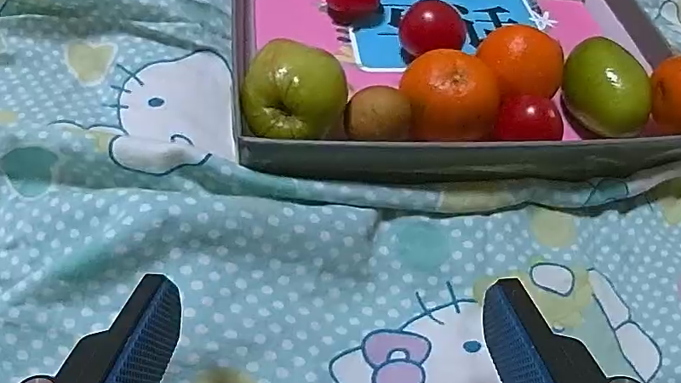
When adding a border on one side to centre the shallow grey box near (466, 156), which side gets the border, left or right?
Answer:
right
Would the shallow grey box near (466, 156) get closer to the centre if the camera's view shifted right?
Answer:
yes
